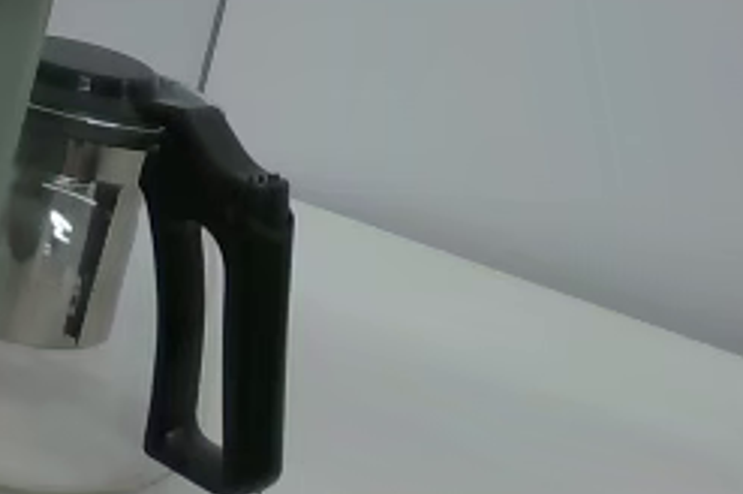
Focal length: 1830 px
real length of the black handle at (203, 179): 0.107 m
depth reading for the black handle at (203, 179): 0.497 m
